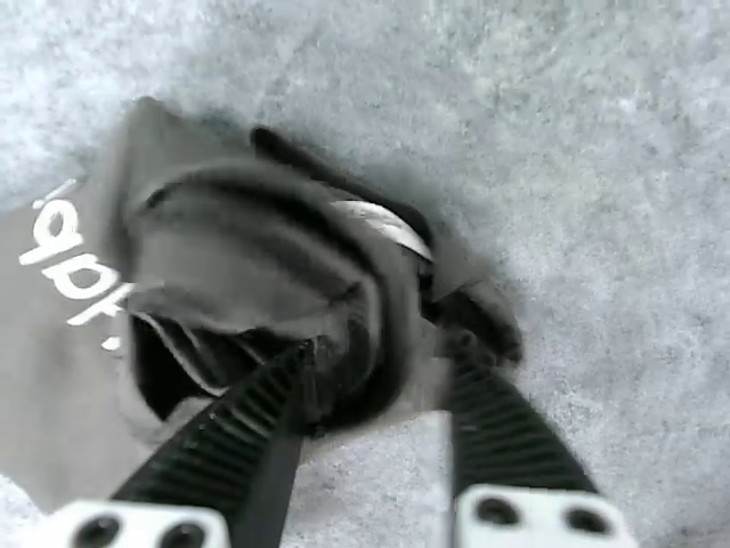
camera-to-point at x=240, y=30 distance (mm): 143
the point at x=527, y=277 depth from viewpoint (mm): 173
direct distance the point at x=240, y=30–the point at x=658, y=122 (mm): 125
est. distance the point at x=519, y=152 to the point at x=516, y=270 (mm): 39
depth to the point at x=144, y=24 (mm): 143
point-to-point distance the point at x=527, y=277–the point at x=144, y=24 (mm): 138
